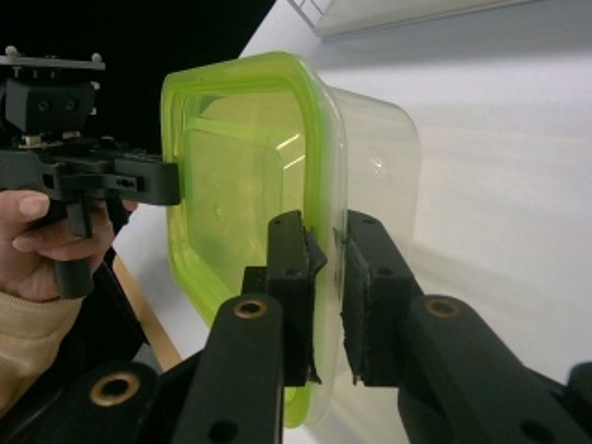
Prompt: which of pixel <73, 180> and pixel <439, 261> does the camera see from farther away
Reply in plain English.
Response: I think pixel <73, 180>.

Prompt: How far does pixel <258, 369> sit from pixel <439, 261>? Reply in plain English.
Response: My estimate is 156 millimeters.

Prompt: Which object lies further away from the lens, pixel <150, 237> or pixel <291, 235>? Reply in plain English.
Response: Pixel <150, 237> is the farther one.

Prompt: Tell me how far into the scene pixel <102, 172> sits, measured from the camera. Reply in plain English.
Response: 231 millimeters or so.

